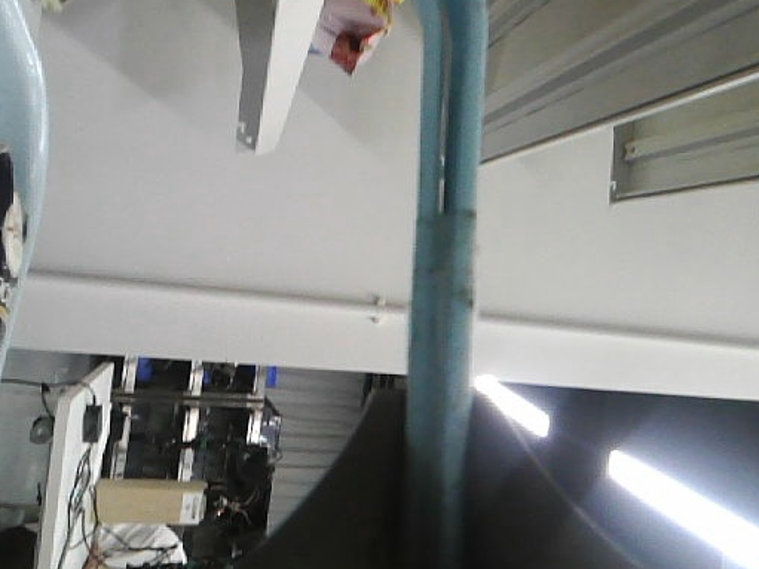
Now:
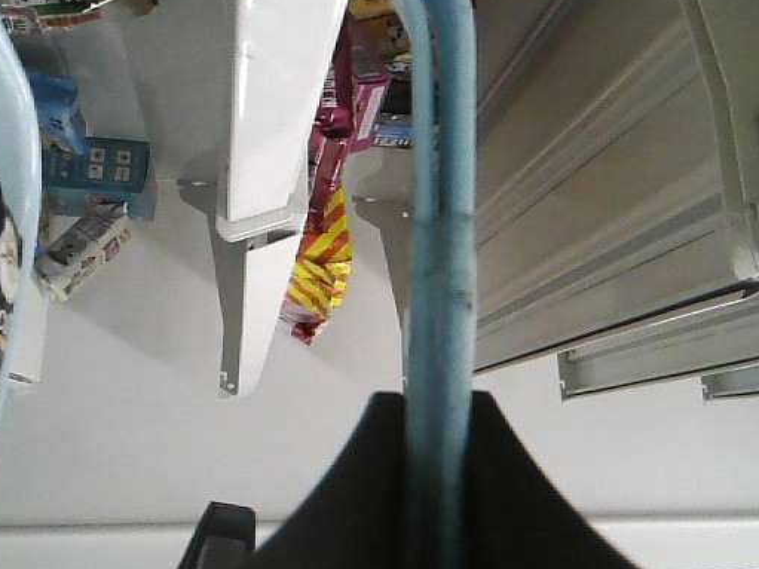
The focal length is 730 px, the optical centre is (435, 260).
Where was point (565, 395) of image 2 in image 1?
[614, 198]
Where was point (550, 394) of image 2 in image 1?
[598, 194]
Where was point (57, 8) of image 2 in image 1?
out of view
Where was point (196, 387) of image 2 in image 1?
[210, 140]
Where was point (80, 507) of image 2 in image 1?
[82, 251]
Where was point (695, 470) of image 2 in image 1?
[734, 293]
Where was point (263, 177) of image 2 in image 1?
out of view
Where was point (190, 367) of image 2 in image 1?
[204, 117]
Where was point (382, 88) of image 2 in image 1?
out of view
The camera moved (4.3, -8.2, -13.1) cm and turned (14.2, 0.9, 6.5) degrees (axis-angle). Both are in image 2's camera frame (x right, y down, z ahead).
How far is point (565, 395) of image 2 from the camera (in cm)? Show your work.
Match in image 1: (614, 198)
Lens distortion: small
Without the rotation = (614, 198) rotated by (-14.2, -0.9, -6.5) degrees = (605, 360)
Parallax in x = 605 - 565 = 40 px
Pixels from centre = 605 - 435 = 170 px
Depth = (focal length * move right - pixels from centre * move ahead) / parallax = (730 * 4.3 - 170 * (-13.1)) / 40 = (3139 - (-2227)) / 40 = 5366 / 40 = 134.2 cm
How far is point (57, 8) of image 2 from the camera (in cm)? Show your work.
Match in image 1: out of view, so can't triangulate
Estimated depth ≈ 64.9 cm
